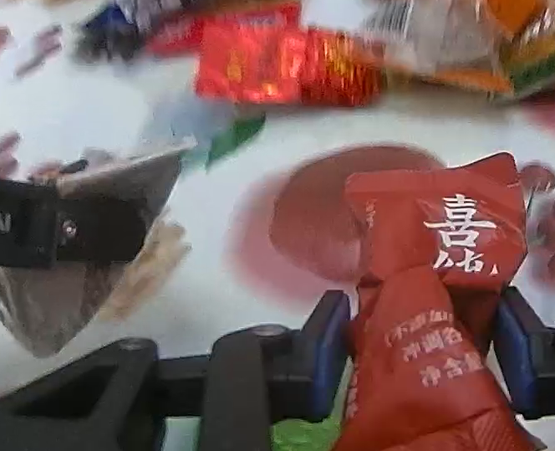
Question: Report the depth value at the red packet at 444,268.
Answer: 13.1 cm

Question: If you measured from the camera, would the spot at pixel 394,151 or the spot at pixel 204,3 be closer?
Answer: the spot at pixel 394,151

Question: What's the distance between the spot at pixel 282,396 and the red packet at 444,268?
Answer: 5.3 cm

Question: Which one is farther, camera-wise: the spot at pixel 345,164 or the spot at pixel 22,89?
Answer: the spot at pixel 22,89

